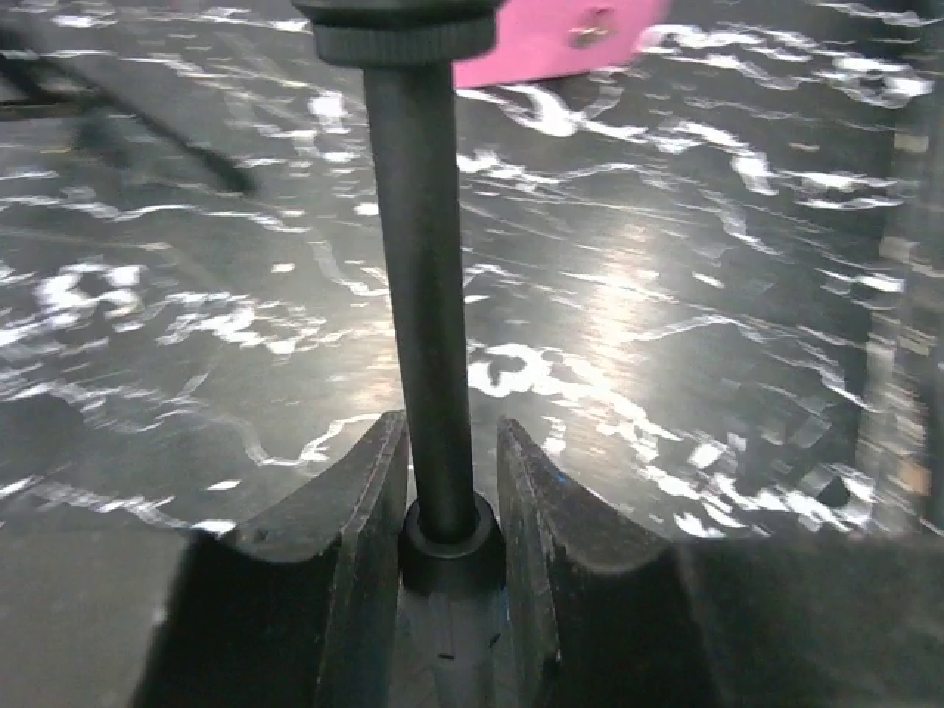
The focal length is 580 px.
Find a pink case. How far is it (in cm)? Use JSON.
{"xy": [549, 37], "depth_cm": 25.7}
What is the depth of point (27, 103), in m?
0.279
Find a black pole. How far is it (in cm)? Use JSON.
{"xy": [410, 102], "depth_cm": 6.8}
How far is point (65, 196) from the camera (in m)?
0.275
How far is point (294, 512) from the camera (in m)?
0.083
